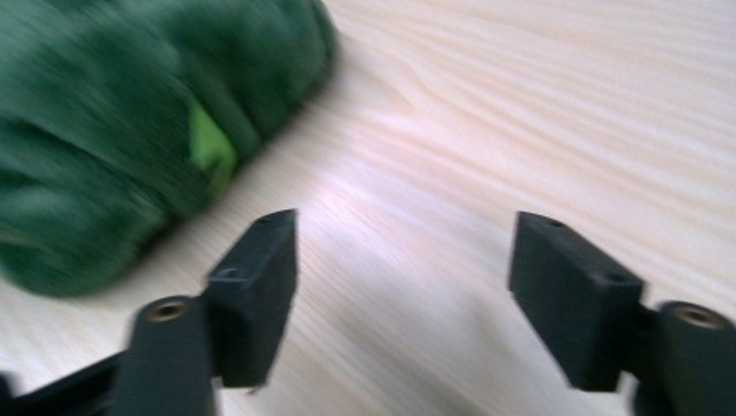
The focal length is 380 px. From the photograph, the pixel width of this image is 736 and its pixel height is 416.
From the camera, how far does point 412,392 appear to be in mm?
109

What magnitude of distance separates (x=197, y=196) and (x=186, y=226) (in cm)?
1.4

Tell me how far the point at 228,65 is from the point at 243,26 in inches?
0.57

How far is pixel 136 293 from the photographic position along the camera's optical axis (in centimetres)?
13.1

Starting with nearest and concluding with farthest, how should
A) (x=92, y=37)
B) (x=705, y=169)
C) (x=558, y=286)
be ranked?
(x=558, y=286), (x=92, y=37), (x=705, y=169)

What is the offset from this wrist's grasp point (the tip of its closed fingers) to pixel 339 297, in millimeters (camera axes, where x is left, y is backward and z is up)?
(18, -14, -23)

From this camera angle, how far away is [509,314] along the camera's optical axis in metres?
0.119

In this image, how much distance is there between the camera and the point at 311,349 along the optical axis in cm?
11.8

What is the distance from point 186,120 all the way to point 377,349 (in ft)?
0.319

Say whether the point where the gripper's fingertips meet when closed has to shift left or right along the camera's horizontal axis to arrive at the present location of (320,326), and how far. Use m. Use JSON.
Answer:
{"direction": "left", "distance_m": 0.024}

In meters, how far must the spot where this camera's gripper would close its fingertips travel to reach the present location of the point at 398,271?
0.023

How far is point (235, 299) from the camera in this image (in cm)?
6.5

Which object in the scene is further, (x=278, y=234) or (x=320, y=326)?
(x=320, y=326)

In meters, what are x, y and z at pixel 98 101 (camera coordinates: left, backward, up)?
(0.079, -0.109, 0.031)

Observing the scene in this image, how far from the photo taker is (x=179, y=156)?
12.7 cm

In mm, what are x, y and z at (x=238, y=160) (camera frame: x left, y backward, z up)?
(52, -154, 19)

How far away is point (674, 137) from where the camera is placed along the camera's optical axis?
15.0 centimetres

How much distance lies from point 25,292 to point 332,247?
104mm

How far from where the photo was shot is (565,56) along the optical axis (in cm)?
18.0

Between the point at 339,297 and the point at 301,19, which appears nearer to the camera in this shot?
the point at 339,297

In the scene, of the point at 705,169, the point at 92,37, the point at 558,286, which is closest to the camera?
the point at 558,286

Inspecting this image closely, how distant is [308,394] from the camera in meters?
0.111

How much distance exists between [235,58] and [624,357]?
142 millimetres

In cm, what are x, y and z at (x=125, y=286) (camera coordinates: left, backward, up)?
(8.6, -13.3, -2.8)

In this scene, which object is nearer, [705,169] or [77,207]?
[77,207]

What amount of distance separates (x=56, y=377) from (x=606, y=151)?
0.687 ft

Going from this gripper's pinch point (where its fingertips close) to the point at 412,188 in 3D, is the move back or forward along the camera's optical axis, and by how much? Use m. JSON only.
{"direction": "forward", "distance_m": 0.034}
